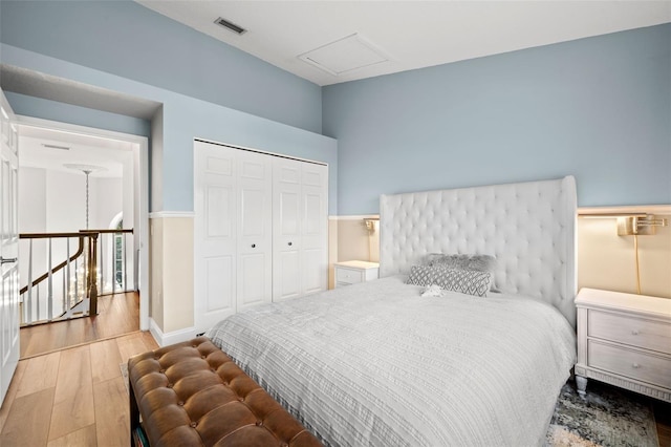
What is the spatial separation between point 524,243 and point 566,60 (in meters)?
1.60

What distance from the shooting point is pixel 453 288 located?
2566 millimetres

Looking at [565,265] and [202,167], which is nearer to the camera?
[565,265]

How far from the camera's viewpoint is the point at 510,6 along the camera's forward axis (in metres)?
2.45

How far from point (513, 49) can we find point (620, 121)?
1113 millimetres

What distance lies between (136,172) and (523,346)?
5200 mm

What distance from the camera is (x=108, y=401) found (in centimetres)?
207

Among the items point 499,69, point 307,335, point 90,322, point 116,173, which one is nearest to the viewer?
point 307,335

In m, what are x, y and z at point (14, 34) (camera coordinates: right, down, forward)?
(-2.58, -1.52, 2.47)

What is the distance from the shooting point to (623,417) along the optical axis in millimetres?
1898

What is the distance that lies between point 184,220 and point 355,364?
240 centimetres

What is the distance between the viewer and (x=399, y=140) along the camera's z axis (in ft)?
12.1

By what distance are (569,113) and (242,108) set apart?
11.2 feet

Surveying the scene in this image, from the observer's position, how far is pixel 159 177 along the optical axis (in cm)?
298

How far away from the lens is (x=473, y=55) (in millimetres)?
3090

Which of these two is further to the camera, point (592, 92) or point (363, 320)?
point (592, 92)

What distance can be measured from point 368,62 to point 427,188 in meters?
1.62

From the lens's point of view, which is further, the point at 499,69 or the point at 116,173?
the point at 116,173

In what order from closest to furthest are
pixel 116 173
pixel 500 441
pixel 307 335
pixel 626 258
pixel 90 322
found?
pixel 500 441, pixel 307 335, pixel 626 258, pixel 90 322, pixel 116 173

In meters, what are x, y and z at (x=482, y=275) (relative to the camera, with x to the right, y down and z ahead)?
(1.21, 0.42, 2.51)

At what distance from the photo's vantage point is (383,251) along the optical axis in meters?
3.63

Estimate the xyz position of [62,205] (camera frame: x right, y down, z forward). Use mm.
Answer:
(-6940, -466, 7805)

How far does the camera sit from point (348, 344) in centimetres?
146
